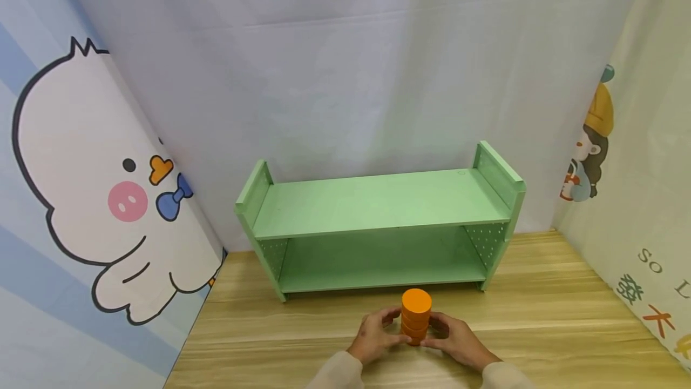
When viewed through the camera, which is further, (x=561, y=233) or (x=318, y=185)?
(x=561, y=233)

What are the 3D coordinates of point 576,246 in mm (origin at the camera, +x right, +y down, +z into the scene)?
(604, 149, 735)

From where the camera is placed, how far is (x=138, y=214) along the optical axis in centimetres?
54.7

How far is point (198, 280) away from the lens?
715mm

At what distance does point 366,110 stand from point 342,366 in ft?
1.78

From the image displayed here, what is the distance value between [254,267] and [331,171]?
1.344 feet

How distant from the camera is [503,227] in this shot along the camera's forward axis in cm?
56.7

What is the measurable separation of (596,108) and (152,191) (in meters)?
1.00

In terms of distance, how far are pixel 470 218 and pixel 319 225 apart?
11.30 inches

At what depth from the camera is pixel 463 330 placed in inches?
20.74

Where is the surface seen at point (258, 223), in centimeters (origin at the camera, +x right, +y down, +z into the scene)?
(-18.5, 6.1, 55.2)

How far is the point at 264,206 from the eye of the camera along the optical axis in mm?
605

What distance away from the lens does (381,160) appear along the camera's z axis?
0.69m

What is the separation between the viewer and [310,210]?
1.896ft

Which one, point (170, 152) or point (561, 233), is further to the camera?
point (561, 233)

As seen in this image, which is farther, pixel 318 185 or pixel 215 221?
pixel 215 221

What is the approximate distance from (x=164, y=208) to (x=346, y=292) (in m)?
0.48

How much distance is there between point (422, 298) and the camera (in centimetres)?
49.8

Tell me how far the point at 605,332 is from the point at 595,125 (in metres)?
0.49

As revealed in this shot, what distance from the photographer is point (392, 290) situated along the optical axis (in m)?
0.72

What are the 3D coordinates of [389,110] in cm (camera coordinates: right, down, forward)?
(8.9, -21.3, 62.4)
